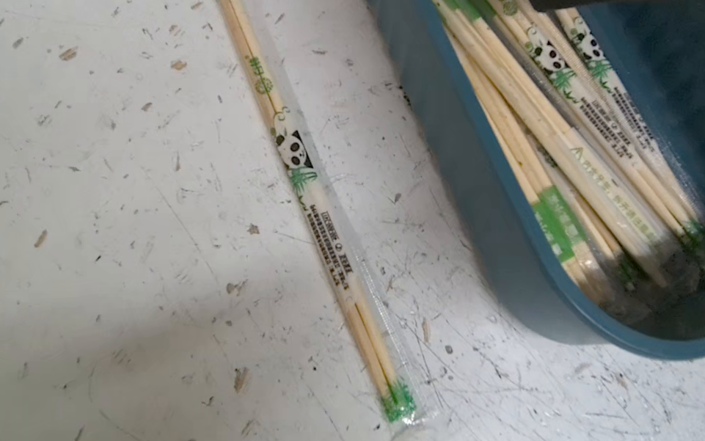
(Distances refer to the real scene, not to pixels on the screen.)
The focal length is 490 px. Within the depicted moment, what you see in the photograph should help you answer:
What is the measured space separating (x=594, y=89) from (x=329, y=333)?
0.598 ft

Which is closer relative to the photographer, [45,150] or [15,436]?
[15,436]

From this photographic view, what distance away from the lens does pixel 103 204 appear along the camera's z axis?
202 mm

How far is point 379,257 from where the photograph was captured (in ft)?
0.70

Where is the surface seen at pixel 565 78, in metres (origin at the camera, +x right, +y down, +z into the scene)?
(0.112, -0.070, 0.250)

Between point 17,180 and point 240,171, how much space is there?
0.277ft

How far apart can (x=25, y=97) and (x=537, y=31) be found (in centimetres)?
24.5

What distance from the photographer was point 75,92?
0.21 metres

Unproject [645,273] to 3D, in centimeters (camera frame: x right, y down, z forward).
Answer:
(13.7, 2.3, 22.3)

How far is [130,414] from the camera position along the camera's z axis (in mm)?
182

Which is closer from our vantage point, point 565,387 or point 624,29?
point 565,387

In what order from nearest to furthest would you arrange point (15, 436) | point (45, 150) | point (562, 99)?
point (15, 436) < point (45, 150) < point (562, 99)

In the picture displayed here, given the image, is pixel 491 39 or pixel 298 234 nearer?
pixel 298 234

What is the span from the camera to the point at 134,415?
18.2 cm

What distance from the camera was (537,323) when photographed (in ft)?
0.63

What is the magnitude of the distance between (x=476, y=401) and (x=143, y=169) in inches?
6.46

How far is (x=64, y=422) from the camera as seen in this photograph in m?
0.18

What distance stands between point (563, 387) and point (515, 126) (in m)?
0.11

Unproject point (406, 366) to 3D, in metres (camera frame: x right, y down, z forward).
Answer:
(0.023, 0.054, 0.200)

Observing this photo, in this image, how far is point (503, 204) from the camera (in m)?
0.17

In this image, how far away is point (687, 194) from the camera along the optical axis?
9.54 inches

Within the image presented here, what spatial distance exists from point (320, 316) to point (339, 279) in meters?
0.02

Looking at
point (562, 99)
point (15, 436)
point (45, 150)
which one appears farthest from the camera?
point (562, 99)
